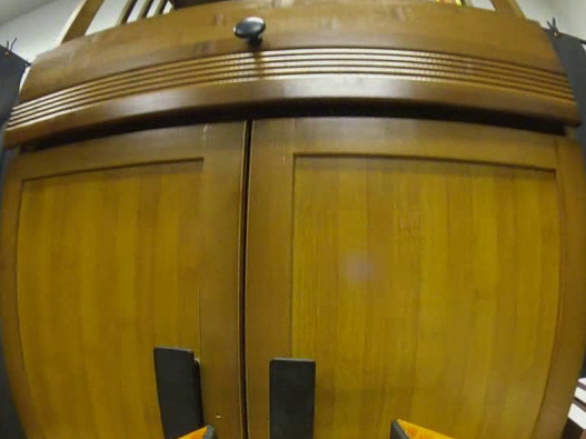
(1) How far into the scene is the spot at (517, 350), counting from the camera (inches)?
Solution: I'd say 8.7 inches.
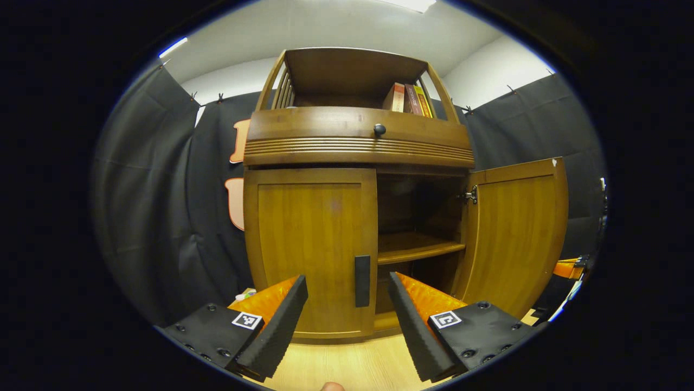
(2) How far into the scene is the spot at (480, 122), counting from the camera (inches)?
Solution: I'd say 34.0 inches.
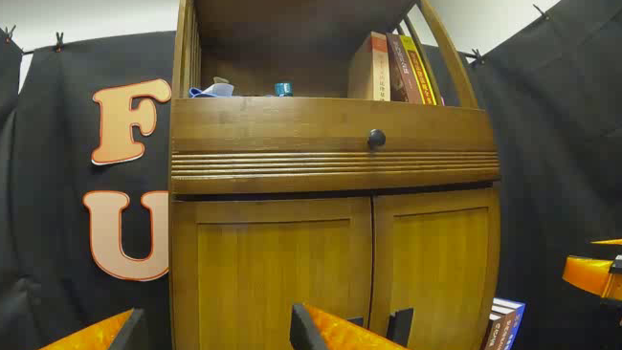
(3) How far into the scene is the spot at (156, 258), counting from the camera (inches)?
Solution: I'd say 31.0 inches.
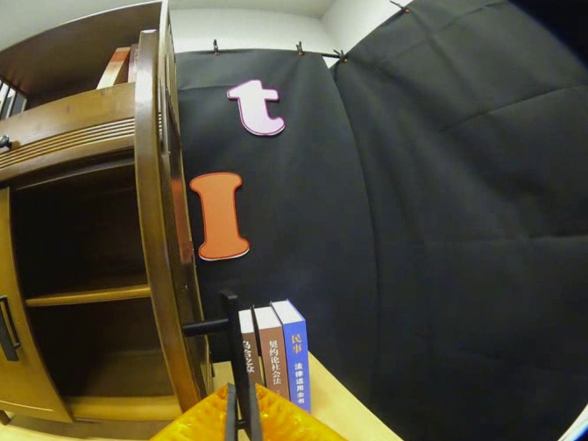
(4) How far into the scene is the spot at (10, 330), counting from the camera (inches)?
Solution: I'd say 9.9 inches.
